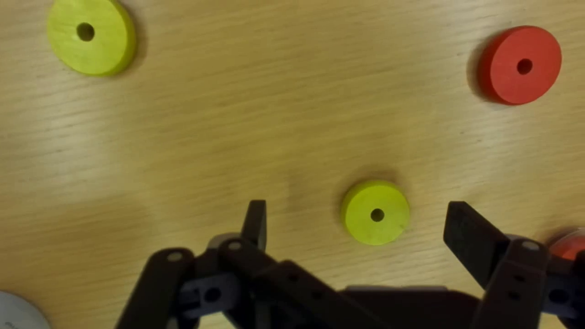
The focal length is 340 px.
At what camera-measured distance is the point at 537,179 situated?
188mm

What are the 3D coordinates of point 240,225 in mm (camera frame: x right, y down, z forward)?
(-30, 34, 189)

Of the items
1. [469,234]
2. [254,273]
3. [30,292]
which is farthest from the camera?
[30,292]

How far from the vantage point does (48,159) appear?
0.174 meters

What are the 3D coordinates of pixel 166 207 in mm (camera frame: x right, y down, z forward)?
(-70, 23, 185)

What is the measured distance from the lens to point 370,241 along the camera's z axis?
18.4 cm

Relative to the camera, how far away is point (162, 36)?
16.0cm

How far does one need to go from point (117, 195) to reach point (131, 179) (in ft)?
0.040

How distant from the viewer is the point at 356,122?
175 mm

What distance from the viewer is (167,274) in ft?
0.323

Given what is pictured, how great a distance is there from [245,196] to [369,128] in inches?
3.02

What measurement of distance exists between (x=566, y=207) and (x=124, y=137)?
0.818 feet

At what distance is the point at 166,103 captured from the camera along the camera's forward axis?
169 mm

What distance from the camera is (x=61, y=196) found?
18.0 cm

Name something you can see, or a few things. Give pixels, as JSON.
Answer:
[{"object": "yellow ring", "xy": [372, 231]}, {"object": "red ring", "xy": [503, 84]}]

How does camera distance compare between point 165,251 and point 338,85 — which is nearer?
point 165,251

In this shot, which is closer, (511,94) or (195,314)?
(195,314)

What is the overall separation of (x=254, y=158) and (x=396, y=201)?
0.257ft
